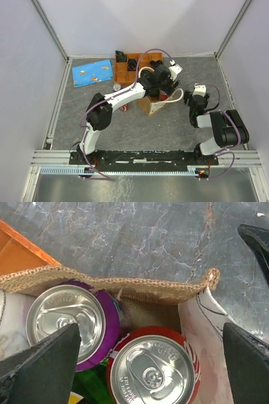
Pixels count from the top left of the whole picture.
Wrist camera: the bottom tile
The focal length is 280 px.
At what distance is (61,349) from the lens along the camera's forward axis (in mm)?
123

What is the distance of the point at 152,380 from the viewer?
0.178 metres

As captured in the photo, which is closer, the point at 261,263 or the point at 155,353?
the point at 155,353

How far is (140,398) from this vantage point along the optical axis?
0.178 meters

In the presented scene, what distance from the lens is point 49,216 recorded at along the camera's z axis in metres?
0.321

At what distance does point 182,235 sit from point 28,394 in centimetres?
24.9

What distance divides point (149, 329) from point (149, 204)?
179 mm

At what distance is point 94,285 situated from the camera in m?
0.157

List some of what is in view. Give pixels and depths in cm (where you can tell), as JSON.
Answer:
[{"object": "purple can", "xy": [67, 320]}, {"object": "red can", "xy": [151, 372], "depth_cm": 17.8}]

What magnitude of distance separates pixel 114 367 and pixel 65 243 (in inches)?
7.24

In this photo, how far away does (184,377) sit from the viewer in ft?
0.581

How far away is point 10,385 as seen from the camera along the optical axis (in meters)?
0.082

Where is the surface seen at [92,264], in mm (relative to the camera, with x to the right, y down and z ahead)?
(-46, -43, 310)

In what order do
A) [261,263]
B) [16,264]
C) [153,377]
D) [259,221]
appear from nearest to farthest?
[153,377]
[261,263]
[259,221]
[16,264]

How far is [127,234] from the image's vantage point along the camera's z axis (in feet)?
1.014

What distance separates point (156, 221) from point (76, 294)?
0.528 feet

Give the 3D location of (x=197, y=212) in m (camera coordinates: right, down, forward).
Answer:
(0.071, -0.101, 0.303)

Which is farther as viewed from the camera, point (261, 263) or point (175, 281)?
point (175, 281)
